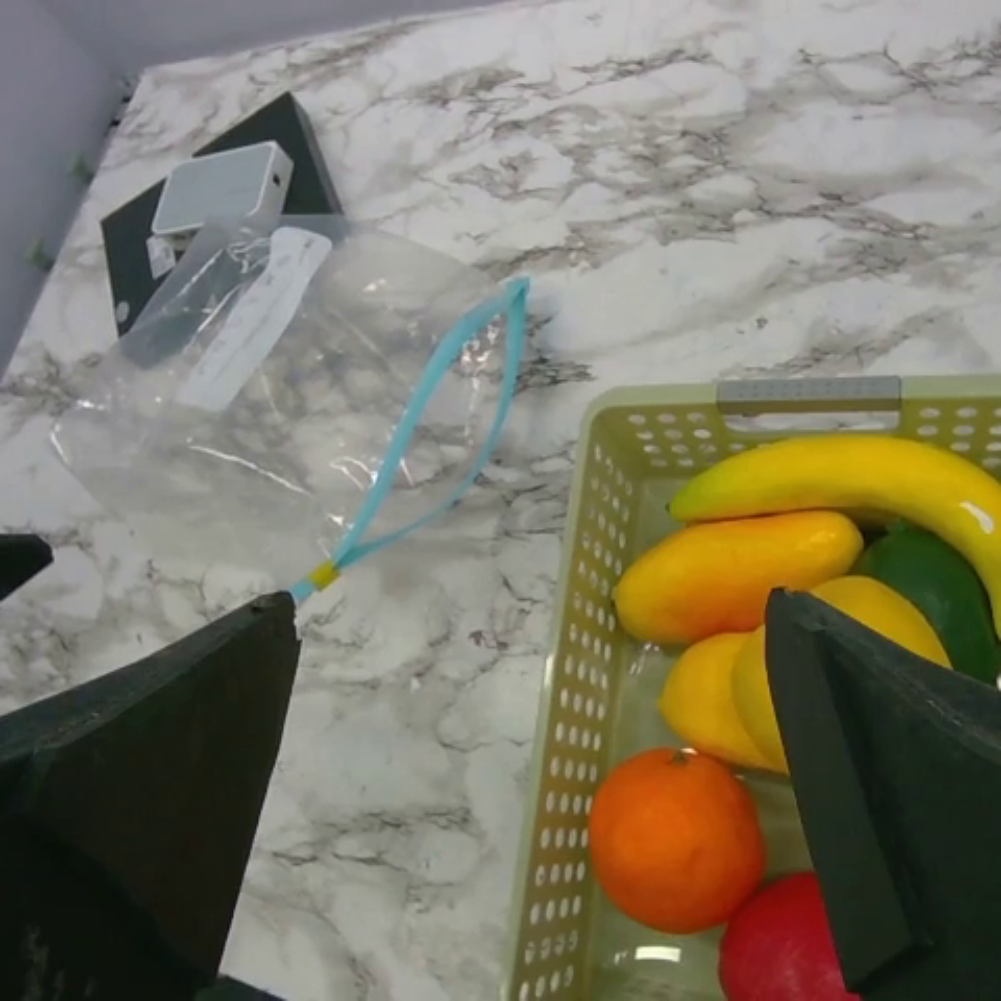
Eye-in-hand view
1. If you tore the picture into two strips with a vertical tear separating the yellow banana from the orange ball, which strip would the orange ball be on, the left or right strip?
left
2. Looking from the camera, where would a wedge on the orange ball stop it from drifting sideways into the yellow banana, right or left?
right
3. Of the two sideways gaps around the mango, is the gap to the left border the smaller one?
no
